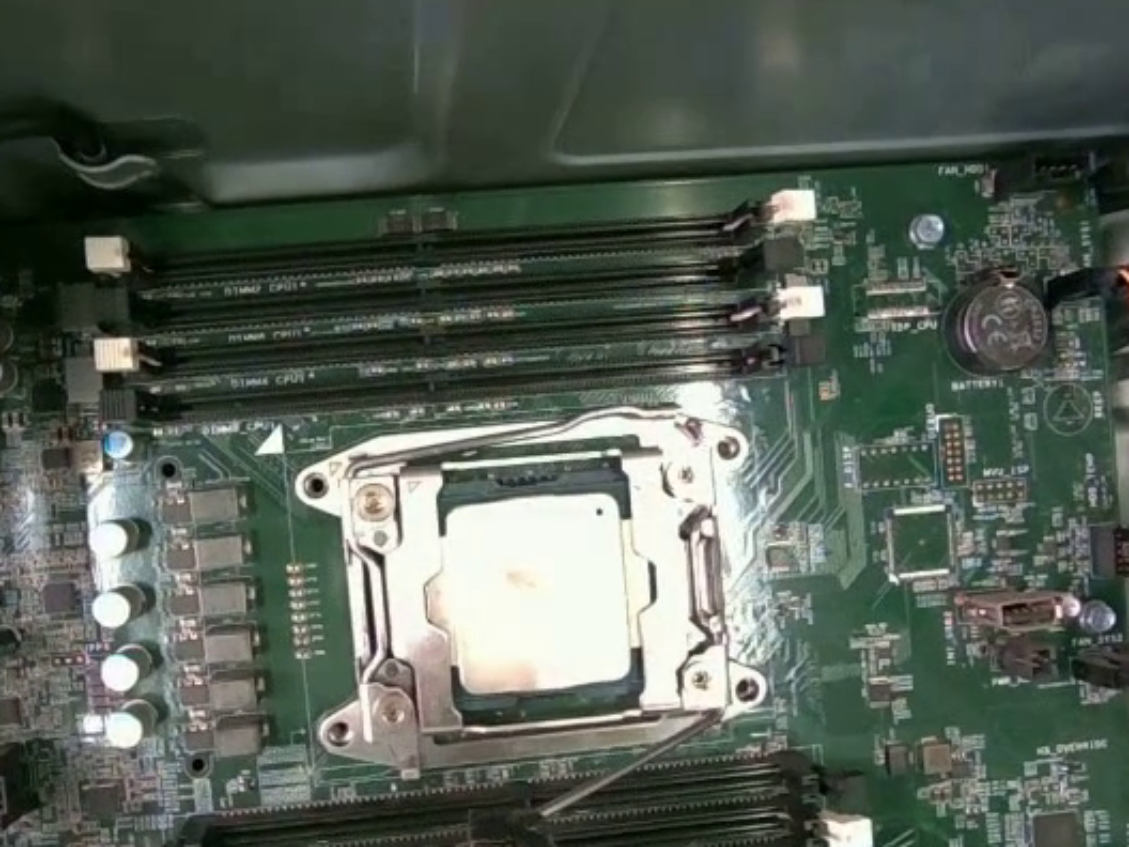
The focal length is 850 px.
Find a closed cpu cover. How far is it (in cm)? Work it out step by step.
Location: (409, 619)
Opposite edges: (352, 612), (719, 567)
Apparent span = sqrt((719 - 352)**2 + (612 - 567)**2) = 370 px
True span ~ 8.2 cm
Distance from the camera = focal length * true span / apparent span = 850 * 8.2 / 370 = 18.8 cm
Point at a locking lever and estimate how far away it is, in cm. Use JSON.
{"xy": [623, 773], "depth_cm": 19.3}
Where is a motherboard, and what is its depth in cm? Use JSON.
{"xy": [924, 721], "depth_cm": 19.9}
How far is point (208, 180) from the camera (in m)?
0.181
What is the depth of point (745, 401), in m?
0.195
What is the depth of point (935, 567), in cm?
19.9
